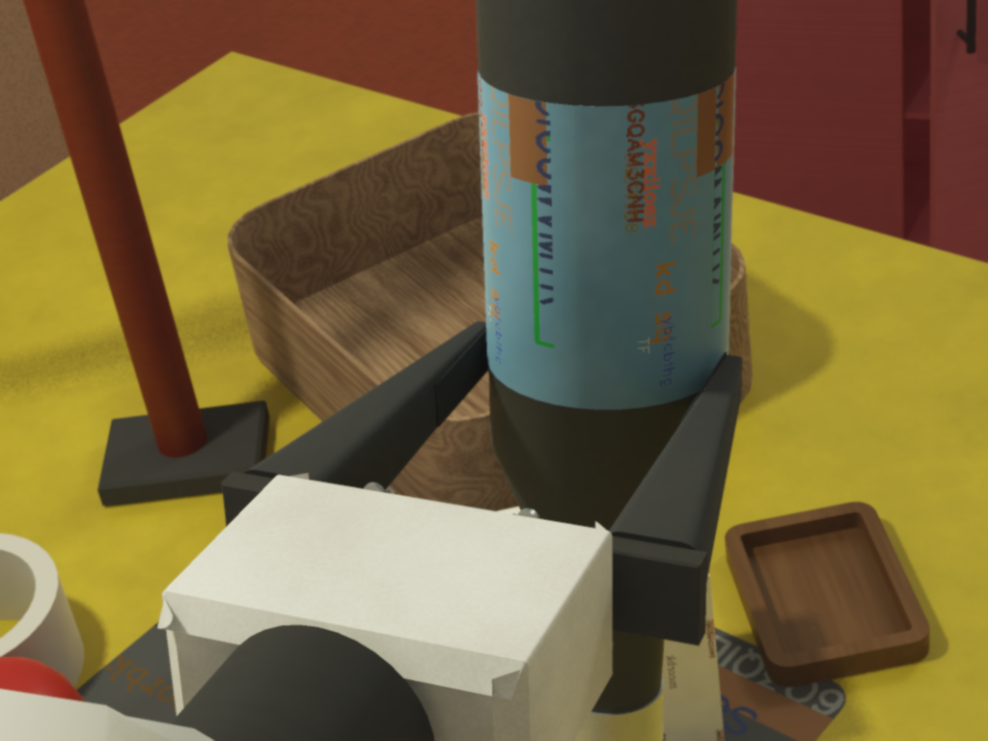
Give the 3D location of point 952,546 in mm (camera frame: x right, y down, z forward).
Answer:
(216, 83, 924)

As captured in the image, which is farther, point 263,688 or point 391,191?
point 391,191

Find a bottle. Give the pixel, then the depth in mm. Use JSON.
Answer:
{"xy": [603, 260], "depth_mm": 449}

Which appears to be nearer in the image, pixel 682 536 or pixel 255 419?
pixel 682 536

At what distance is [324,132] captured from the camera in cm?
131.6

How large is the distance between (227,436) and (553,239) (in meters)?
0.613

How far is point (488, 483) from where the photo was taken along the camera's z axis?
0.954 meters

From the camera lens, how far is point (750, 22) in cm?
252.4

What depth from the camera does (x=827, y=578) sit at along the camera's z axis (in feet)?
2.996

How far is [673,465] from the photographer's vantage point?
0.423 metres

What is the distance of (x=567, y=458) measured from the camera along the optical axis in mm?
474

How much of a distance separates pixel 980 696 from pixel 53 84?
496mm

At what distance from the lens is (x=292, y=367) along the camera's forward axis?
106.6 cm

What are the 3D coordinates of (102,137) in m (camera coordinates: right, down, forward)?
(-0.182, -0.109, 0.917)

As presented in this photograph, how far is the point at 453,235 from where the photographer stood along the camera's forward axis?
46.76 inches

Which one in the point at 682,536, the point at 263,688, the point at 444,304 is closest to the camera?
the point at 263,688

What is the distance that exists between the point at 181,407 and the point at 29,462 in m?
0.111

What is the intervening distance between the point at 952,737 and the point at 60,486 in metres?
0.486
